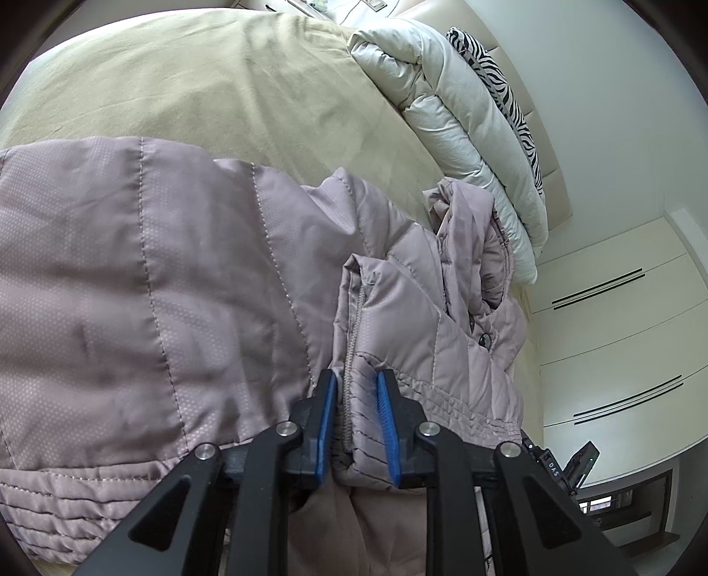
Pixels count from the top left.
the rolled white duvet seen at 465,124 range from camera = 0.54 m
the mauve quilted puffer jacket seen at 133,288 range from camera = 0.07 m
the spot at 311,283 range from camera = 0.13 m
the spot at 182,136 range from camera = 0.11 m
the spot at 323,257 range from camera = 0.13 m
the spot at 560,165 range from camera = 1.23 m
est. distance the rolled white duvet seen at 465,124 to the mauve quilted puffer jacket seen at 133,288 = 0.75 m
